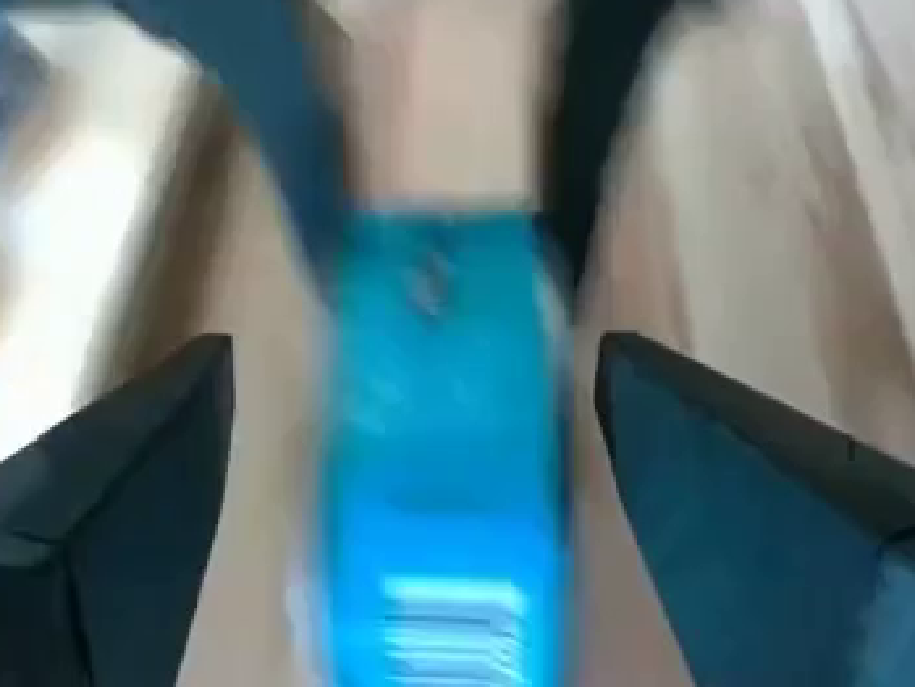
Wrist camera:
my fingertips and the blue tin @ (444, 381), less than 3.5 cm apart?
=> Yes
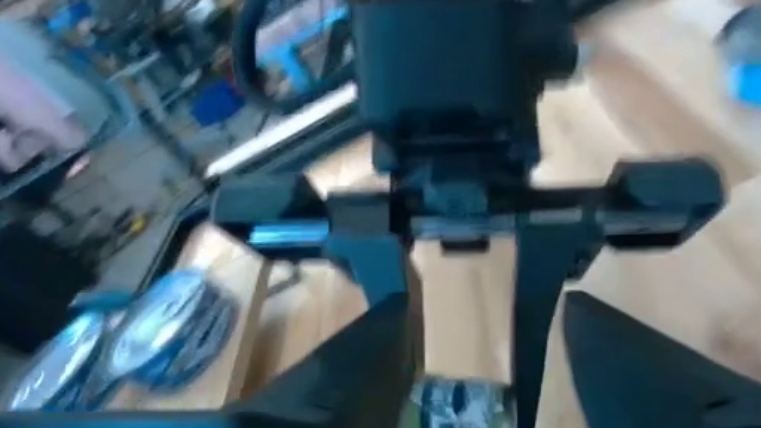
my fingertips and the short round silver-lidded tin @ (173, 332), less than 12 cm apart?
=> No
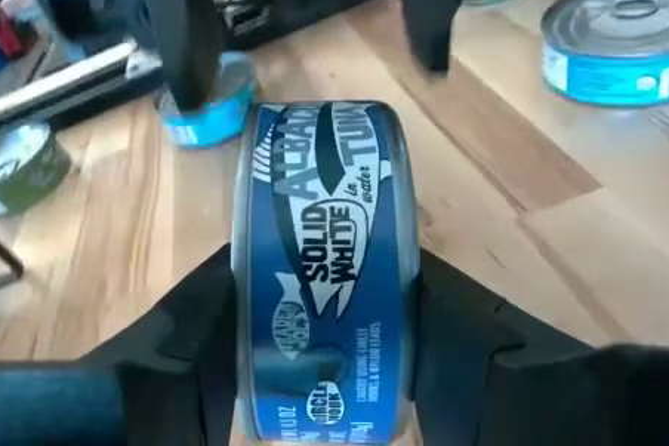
my fingertips and the silver-lidded can @ (18, 171), less than 80 cm apart?
=> Yes
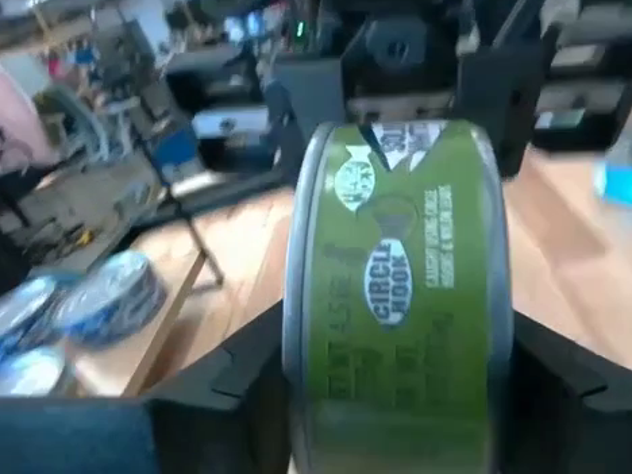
my fingertips and the short round silver-lidded tin @ (112, 304), less than 16 cm apart?
=> No
